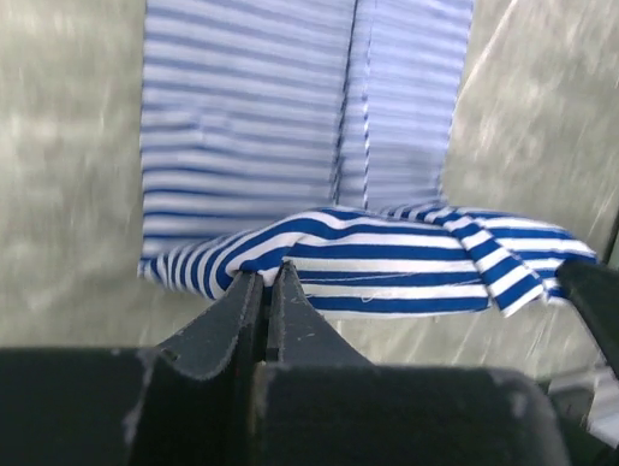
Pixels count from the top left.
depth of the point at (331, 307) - 17.3 centimeters
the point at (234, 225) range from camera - 23.6 centimeters
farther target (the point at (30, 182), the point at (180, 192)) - the point at (180, 192)
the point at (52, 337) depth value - 20.4 centimeters
